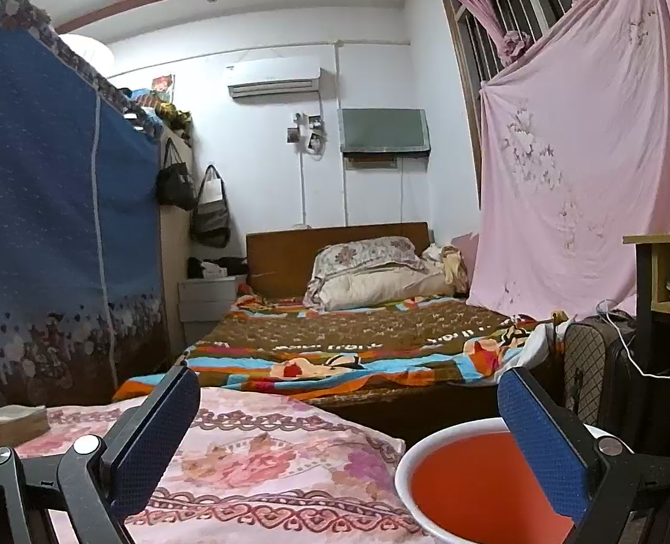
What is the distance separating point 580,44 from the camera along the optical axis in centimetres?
89.6

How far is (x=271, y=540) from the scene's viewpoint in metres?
0.18

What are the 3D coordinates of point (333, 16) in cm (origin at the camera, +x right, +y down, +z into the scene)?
(-2.5, -240.8, 277.1)

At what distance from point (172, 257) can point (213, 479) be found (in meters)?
2.19

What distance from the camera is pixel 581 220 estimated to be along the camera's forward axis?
43.54 inches

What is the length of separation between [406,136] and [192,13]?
2393 millimetres

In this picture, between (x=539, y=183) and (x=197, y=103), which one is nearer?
(x=539, y=183)

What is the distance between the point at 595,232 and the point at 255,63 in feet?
9.05

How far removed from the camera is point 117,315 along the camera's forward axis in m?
1.35

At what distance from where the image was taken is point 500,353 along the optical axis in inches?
32.37

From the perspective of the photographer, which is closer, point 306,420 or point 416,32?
point 306,420

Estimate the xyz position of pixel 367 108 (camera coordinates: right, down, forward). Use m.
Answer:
(0.272, -1.389, 2.819)

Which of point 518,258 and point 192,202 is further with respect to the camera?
point 192,202

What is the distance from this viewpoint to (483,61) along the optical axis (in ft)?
5.61

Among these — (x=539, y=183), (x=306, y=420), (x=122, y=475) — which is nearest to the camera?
(x=122, y=475)

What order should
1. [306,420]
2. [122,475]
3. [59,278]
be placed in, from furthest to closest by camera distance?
1. [59,278]
2. [306,420]
3. [122,475]

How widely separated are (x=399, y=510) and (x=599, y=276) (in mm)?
1181

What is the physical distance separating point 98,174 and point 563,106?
193.8cm

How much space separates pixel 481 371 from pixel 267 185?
2383mm

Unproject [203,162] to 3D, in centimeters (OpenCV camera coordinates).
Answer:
(-109.2, -90.3, 274.5)

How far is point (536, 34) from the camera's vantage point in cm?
117.3

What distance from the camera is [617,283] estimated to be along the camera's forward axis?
90.7 cm

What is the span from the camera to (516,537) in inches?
14.04
